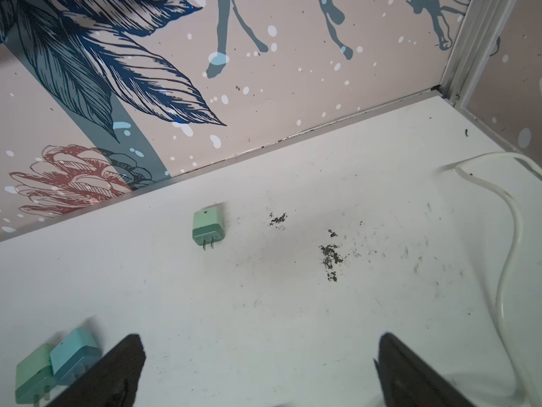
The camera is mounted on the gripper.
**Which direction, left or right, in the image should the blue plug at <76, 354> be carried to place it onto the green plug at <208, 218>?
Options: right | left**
right

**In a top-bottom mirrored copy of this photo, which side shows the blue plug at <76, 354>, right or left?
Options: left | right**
left

